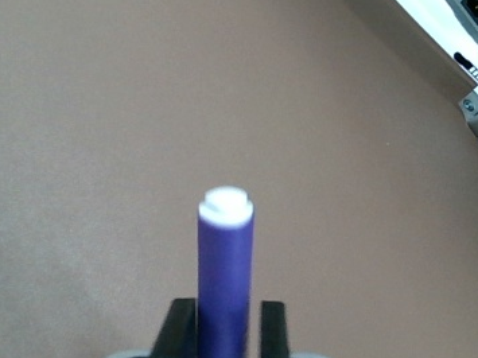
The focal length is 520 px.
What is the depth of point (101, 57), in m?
0.334
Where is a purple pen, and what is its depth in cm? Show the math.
Pixel: (225, 213)
Edges: (198, 319), (248, 319)
Apparent size = 248 - 198 = 50 px
Real size ≈ 1.4 cm
Distance from the camera = focal length · real size / apparent size = 520 · 1.4 / 50 = 14.6 cm
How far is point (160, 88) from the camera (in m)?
0.340
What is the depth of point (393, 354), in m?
0.315
